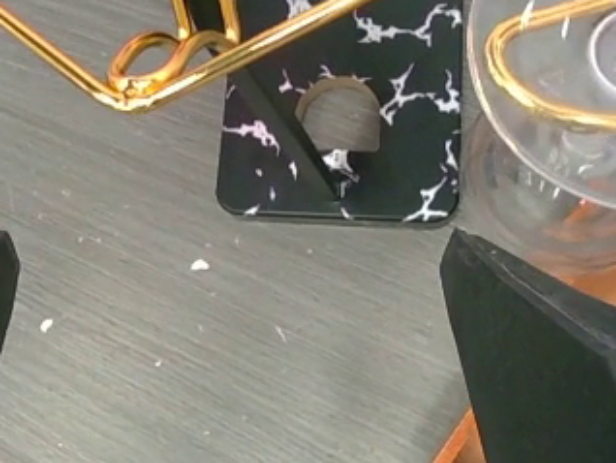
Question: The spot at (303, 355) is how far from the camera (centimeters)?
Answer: approximately 44.4 centimeters

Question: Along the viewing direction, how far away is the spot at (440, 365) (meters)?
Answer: approximately 0.429 meters

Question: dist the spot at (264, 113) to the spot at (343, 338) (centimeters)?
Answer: approximately 18.6 centimeters

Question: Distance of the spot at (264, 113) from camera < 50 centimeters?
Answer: yes

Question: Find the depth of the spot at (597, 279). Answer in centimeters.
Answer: approximately 41.8 centimeters

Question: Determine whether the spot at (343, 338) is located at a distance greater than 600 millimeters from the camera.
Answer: no

